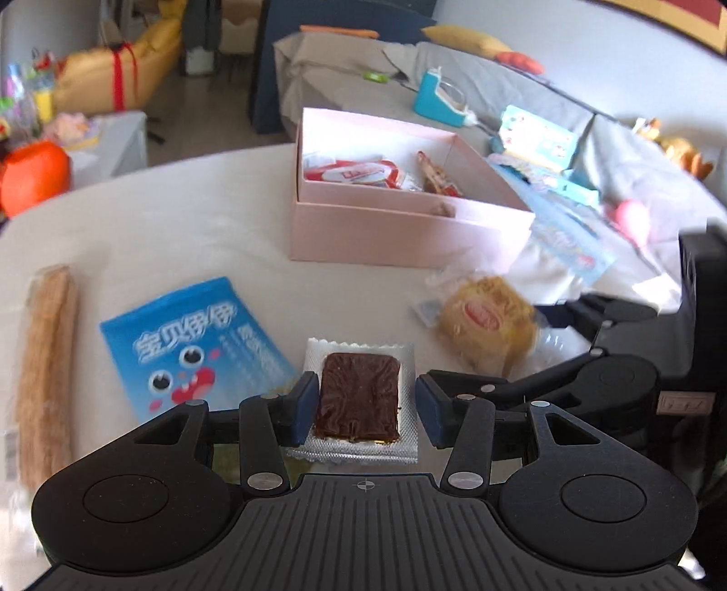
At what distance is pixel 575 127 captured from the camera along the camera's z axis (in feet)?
2.81

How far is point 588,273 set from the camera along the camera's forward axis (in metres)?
0.50

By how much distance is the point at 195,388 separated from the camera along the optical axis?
14.8 cm

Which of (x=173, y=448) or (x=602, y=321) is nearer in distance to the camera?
(x=173, y=448)

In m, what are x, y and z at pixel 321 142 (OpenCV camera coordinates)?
(-0.049, -0.184, 0.364)

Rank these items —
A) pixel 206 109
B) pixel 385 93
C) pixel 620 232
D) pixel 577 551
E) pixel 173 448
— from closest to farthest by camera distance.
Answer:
pixel 577 551
pixel 173 448
pixel 620 232
pixel 385 93
pixel 206 109

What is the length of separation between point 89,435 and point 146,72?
178.1cm

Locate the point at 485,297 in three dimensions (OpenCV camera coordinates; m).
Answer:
(0.078, -0.003, 0.212)

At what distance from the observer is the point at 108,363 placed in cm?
15.7

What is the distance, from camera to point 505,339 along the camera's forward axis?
19.6 cm

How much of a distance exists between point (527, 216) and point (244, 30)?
2944 millimetres

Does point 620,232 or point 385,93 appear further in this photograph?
point 385,93

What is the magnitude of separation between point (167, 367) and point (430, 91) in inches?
41.64

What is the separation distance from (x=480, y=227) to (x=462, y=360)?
0.11m

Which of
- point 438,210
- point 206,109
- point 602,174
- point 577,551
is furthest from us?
point 206,109

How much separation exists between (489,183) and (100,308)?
14.10 inches

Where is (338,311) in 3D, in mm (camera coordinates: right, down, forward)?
(-17, 7, 226)

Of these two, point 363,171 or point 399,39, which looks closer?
point 363,171

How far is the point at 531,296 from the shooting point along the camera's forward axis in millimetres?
285

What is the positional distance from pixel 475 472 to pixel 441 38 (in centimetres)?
179.0

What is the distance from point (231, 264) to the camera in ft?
0.77

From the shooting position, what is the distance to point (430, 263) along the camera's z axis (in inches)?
10.84

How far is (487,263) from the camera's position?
0.932ft
